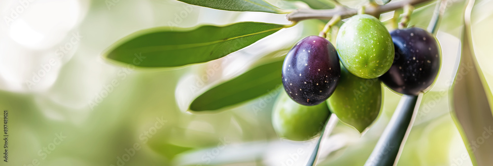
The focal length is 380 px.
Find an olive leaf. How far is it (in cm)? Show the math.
Pixel: (187, 44)
Opposite edges: (105, 56), (284, 26)
Size in pixels = sqrt((284 - 105)^2 + (56 - 26)^2) = 181 px
True size ≈ 6.3 cm
Distance = focal length * true size / size in pixels = 380 * 6.3 / 181 = 13.2 cm
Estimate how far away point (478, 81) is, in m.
0.135
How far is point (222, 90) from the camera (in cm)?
16.1
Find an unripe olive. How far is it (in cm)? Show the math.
Pixel: (365, 46)
Opposite edges: (352, 16), (377, 76)
Size in pixels = sqrt((377 - 352)^2 + (76 - 16)^2) = 65 px
True size ≈ 2.0 cm
Distance = focal length * true size / size in pixels = 380 * 2.0 / 65 = 11.7 cm
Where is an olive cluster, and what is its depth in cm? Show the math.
Pixel: (352, 75)
Opposite edges: (273, 110), (435, 39)
Size in pixels = sqrt((435 - 273)^2 + (110 - 39)^2) = 177 px
True size ≈ 5.8 cm
Distance = focal length * true size / size in pixels = 380 * 5.8 / 177 = 12.5 cm
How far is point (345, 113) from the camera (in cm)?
13.3
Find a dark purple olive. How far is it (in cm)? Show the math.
Pixel: (311, 70)
Opposite edges: (303, 104), (319, 36)
Size in pixels = sqrt((319 - 303)^2 + (104 - 36)^2) = 70 px
True size ≈ 2.1 cm
Distance = focal length * true size / size in pixels = 380 * 2.1 / 70 = 11.4 cm
